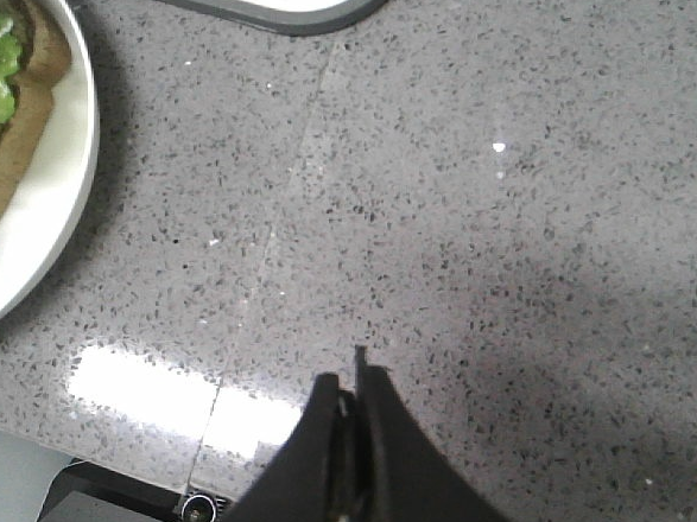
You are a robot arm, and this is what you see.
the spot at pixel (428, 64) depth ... 0.227 m
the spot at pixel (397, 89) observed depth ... 0.226 m
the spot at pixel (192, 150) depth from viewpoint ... 0.227 m
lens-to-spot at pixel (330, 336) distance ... 0.210 m
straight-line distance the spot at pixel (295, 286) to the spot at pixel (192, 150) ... 0.068 m
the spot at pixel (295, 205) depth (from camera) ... 0.220 m
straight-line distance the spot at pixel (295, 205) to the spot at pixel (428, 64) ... 0.075 m
